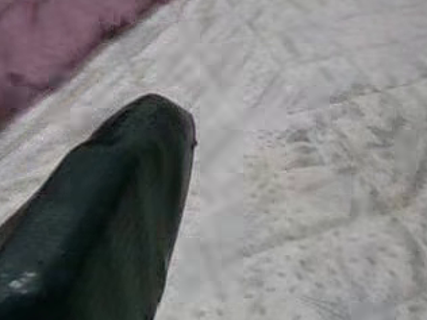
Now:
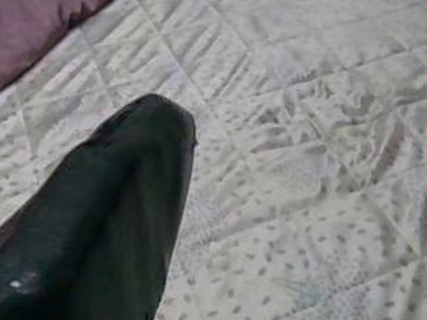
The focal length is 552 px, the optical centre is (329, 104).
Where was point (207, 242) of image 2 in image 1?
[239, 258]
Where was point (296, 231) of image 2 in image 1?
[326, 251]
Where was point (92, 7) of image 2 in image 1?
[130, 21]
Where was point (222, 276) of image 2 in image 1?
[253, 292]
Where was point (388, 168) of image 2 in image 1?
[418, 192]
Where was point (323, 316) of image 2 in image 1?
out of view
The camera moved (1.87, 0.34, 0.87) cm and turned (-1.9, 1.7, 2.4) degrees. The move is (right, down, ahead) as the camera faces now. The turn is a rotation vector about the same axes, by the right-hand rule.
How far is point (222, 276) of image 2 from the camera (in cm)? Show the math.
Same point in image 1: (253, 292)
Lens distortion: small
Without the rotation = (253, 292) rotated by (1.9, -1.7, -2.4) degrees = (245, 276)
Shift in x = 245 - 222 = 23 px
Pixels from centre = 245 - 329 = -84 px
Depth = (focal length * move right - pixels from centre * move ahead) / shift = (552 * 1.87 - (-84) * 0.87) / 23 = (1032.24 - (-73.08)) / 23 = 1105.32 / 23 = 48.1 cm
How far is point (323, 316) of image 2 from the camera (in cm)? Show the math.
Same point in image 1: out of view, so can't triangulate
Depth by eye ~ 44.1 cm
